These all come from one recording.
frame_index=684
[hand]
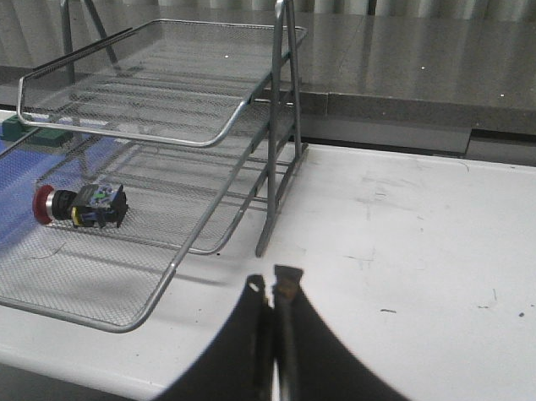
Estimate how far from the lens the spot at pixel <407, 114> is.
25.3 in
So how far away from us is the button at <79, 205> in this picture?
15.0 in
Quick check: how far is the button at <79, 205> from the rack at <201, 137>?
5.0 in
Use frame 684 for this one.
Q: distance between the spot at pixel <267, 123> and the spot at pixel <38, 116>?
9.9 in
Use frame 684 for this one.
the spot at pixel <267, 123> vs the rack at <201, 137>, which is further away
the spot at pixel <267, 123>
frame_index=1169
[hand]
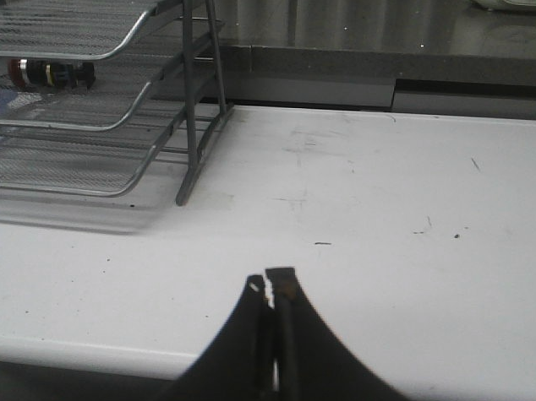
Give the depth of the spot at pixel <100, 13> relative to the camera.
18.6 in
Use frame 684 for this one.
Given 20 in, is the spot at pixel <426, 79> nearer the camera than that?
no
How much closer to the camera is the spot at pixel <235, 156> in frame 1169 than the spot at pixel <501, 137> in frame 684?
4.0 in
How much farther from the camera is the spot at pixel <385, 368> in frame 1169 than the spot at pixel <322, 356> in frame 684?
8.2 in
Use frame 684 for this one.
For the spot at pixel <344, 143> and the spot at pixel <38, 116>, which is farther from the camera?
the spot at pixel <344, 143>
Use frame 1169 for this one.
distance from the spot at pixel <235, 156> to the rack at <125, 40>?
8.7 in
